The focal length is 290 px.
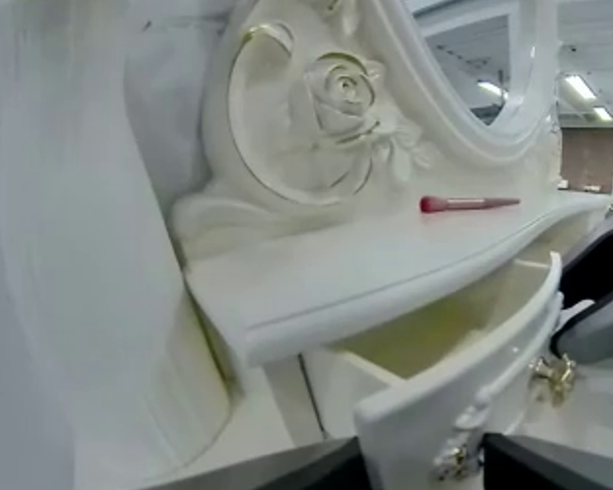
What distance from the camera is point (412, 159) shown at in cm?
27.6

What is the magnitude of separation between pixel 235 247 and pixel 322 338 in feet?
0.43

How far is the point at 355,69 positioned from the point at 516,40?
50.9cm

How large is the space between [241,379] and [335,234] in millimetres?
119

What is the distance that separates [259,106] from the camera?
204 mm

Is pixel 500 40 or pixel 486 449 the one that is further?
pixel 500 40

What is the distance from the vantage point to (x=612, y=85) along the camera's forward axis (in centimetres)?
255.4

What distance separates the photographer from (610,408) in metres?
0.09

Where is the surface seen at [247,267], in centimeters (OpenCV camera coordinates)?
(-3.2, 1.2, 16.8)

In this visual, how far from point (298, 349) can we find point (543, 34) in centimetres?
71.6

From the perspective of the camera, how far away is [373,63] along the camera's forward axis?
236 millimetres

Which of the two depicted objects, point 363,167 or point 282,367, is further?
point 363,167

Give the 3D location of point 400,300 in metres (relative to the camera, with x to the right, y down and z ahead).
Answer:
(0.033, 0.020, 0.101)

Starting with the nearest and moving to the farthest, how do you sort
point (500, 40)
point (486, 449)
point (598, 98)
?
1. point (486, 449)
2. point (500, 40)
3. point (598, 98)

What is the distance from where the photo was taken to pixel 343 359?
9.9 cm

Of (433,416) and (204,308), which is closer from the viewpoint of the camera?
(433,416)

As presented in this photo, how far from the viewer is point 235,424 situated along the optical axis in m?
0.17

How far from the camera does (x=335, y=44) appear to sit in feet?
0.73

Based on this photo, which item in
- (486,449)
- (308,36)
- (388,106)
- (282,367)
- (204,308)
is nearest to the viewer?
(486,449)

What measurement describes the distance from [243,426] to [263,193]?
0.15 m

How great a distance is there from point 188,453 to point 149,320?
7.5 centimetres

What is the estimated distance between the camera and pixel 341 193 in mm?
239

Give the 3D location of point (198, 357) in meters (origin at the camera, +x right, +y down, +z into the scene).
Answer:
(-0.065, 0.062, 0.171)
